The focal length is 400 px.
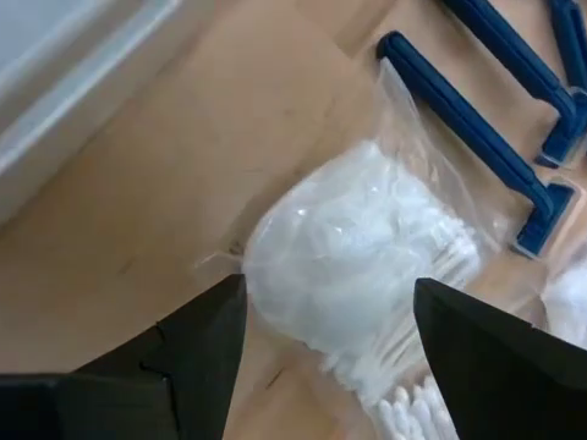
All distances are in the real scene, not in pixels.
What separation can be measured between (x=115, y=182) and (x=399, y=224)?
0.091m

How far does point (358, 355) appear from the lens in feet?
0.440

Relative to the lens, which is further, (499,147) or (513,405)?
(499,147)

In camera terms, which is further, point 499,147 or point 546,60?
point 546,60

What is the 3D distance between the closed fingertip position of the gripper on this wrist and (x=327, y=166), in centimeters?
4.0

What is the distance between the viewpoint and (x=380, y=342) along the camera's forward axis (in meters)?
0.139

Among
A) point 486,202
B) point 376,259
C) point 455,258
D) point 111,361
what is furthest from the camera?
point 486,202

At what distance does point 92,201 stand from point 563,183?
7.96 inches

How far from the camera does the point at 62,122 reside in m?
0.085

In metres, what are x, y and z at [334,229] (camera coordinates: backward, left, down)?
(-0.117, -0.012, 0.003)

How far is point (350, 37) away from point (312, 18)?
0.65 inches

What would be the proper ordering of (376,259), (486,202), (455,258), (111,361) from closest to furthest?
(111,361), (376,259), (455,258), (486,202)

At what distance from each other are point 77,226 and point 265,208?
0.060m

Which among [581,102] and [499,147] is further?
[581,102]

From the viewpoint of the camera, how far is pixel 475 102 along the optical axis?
0.573 ft

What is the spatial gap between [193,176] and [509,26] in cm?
14.6

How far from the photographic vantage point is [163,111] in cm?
12.9

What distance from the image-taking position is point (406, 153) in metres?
0.161

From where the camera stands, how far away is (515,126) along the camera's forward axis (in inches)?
7.19

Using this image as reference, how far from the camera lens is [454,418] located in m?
0.085

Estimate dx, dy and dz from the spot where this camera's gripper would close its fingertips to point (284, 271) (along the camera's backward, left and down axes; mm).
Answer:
(-8, 13, -5)

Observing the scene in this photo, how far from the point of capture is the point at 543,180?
0.188m

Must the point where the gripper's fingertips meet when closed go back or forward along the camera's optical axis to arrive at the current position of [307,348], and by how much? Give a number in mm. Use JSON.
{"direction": "forward", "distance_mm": 37}

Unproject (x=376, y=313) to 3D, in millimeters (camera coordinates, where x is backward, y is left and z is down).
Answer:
(-129, -27, 31)

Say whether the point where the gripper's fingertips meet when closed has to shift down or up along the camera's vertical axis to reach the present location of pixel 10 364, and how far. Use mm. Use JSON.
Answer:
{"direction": "down", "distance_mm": 22}

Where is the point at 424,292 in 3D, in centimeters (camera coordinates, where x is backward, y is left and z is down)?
(-9.9, -3.3, 1.8)

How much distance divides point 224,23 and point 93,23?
8.7 cm
